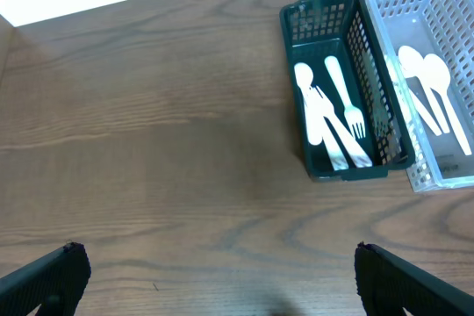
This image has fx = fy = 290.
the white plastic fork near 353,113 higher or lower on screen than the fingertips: higher
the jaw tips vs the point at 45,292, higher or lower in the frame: higher
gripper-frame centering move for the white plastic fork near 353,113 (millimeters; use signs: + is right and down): (215, 62)
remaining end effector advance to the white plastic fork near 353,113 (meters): 0.366
